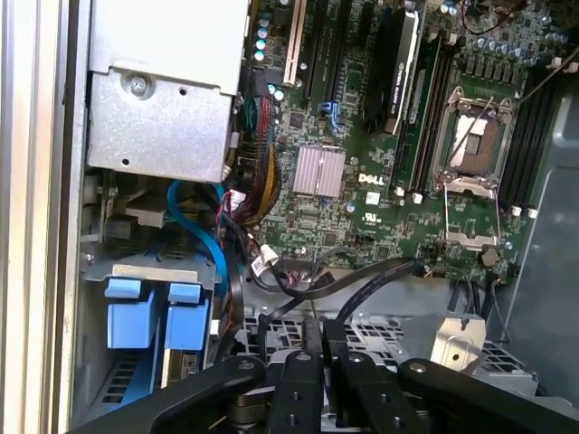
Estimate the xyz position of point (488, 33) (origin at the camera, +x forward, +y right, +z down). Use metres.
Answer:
(0.331, 0.186, -0.175)

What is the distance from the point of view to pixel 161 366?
0.697 ft

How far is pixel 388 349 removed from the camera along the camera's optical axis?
1.100ft

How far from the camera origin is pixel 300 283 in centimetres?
34.7

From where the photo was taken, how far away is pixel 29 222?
159 mm

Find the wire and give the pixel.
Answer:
[371, 281]

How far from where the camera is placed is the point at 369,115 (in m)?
0.29

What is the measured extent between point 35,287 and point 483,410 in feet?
0.60

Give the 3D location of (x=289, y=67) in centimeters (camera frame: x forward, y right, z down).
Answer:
(29.6, -0.1, -12.8)

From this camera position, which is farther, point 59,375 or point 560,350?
point 560,350

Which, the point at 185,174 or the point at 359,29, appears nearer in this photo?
the point at 185,174

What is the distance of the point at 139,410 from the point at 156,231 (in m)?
0.18

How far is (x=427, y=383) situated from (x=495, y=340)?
1.165 ft

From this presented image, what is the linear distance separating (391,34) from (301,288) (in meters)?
0.23

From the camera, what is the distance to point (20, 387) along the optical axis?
0.17 m

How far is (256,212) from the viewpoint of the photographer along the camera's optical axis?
265mm

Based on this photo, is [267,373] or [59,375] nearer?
[267,373]

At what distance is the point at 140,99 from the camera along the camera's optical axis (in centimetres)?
16.4
